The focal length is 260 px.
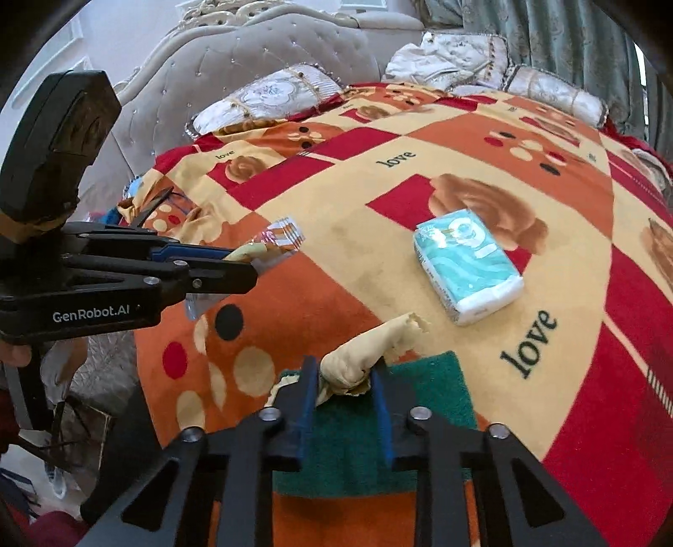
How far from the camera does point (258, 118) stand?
28.08 inches

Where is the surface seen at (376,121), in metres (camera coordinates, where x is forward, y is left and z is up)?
(0.405, -0.072, 0.338)

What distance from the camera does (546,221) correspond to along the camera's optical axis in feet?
0.63

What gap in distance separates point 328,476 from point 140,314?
0.10 metres

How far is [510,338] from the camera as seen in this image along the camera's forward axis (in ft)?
0.47

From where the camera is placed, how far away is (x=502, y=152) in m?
0.28

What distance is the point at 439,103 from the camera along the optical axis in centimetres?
46.7

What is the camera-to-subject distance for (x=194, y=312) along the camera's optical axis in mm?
141

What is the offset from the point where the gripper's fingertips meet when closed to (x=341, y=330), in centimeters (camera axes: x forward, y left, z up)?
(4.2, -0.1, 1.6)

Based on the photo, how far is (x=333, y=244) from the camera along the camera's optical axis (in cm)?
22.2

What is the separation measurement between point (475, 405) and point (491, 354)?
0.04 meters

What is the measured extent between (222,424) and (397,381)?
12.1cm

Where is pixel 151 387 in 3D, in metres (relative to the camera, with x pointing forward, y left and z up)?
(0.175, 0.163, -0.077)

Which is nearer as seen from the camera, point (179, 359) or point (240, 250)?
point (240, 250)

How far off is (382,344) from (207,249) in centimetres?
11.5

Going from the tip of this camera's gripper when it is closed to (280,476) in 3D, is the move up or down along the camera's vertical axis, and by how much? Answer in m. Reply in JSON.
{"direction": "down", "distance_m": 0.044}

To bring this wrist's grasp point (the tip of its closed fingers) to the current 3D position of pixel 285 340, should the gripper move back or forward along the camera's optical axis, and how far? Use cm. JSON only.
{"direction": "forward", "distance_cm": 4.6}

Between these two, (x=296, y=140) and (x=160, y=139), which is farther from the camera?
(x=160, y=139)

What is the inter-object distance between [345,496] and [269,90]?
1.13m

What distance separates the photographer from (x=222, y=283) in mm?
129

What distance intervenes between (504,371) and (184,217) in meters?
0.65

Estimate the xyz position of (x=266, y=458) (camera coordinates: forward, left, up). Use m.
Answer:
(0.061, 0.020, -0.045)

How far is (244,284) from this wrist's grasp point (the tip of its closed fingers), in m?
0.07

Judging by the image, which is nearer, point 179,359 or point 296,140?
point 179,359

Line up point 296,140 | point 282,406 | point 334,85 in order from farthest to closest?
point 334,85
point 296,140
point 282,406

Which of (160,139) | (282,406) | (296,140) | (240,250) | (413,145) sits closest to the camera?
(282,406)

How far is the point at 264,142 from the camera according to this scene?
64.7 centimetres
